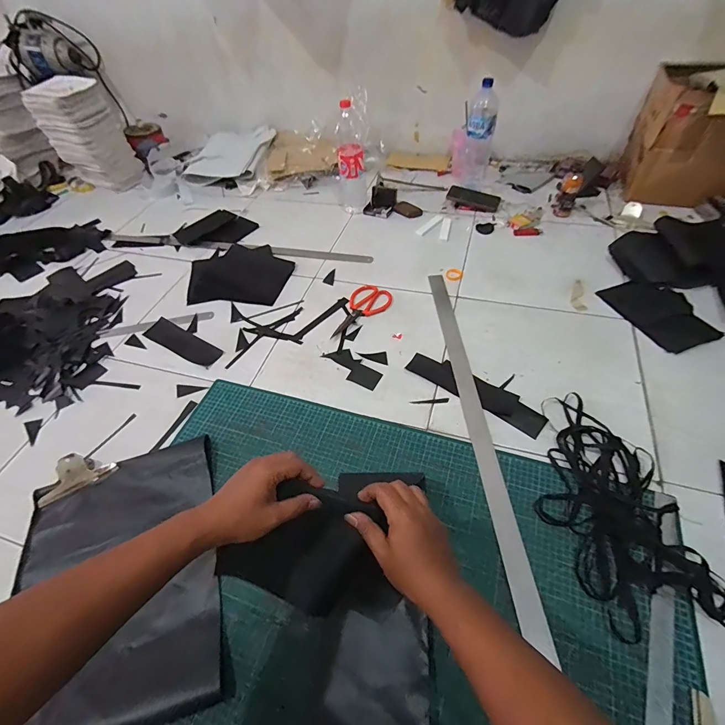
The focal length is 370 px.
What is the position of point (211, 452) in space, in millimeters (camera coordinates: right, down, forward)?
(-290, 174, 713)

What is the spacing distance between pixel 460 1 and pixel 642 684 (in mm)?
1617

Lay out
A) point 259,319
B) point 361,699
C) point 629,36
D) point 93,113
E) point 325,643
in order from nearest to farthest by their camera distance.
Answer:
point 361,699, point 325,643, point 259,319, point 629,36, point 93,113

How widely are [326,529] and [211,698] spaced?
0.300 metres

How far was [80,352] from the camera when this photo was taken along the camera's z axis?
0.935m

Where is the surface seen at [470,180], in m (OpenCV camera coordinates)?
(0.383, -0.645, 1.315)

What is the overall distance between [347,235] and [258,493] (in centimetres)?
98.9

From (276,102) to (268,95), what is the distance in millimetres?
36

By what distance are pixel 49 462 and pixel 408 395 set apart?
74.7 cm

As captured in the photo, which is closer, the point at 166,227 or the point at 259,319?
the point at 259,319

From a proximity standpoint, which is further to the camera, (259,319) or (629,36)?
(629,36)

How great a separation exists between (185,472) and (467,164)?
1.307m

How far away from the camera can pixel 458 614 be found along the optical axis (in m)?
0.325

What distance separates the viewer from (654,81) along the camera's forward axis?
1151 millimetres

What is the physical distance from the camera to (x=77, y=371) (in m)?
0.897

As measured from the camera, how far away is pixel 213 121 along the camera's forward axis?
165.9cm

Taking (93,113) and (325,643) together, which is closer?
(325,643)

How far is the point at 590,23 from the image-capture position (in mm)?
1099

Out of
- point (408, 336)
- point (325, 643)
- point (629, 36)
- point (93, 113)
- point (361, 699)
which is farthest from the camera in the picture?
point (93, 113)

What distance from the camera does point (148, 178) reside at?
1569 millimetres

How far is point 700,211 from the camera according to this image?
1.115m

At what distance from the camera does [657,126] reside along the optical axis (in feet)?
3.395

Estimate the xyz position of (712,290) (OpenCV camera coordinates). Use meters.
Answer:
(0.829, -0.170, 0.880)
